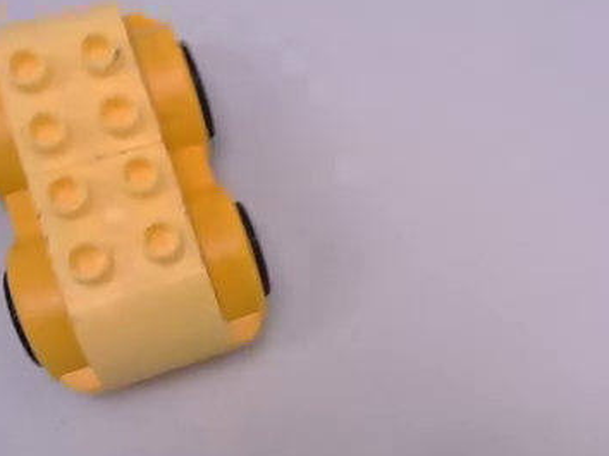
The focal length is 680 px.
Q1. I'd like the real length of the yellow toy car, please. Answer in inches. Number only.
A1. 3.5

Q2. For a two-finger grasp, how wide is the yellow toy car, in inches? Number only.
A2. 2.0

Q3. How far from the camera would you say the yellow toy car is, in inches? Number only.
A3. 6.0

